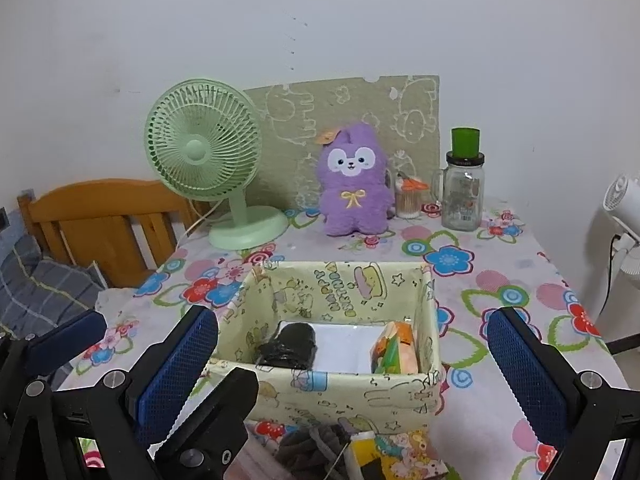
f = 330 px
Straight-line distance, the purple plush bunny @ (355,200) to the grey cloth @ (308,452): 43.7 centimeters.
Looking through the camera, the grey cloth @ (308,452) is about 21.3 centimeters away.
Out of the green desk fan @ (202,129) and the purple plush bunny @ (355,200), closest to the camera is the green desk fan.
